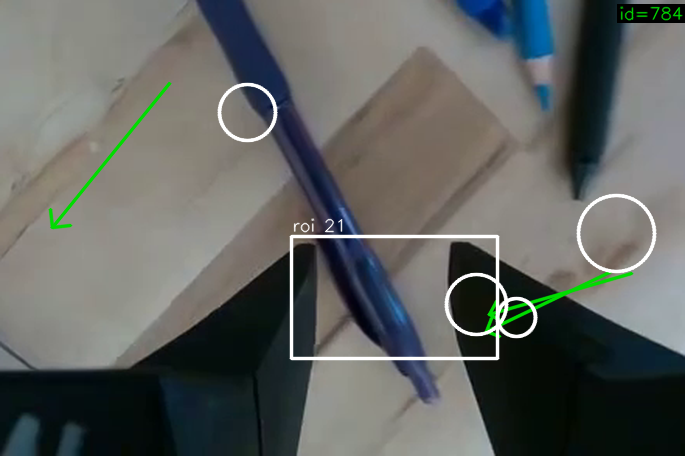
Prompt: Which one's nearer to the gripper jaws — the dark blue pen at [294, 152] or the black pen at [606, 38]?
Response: The dark blue pen.

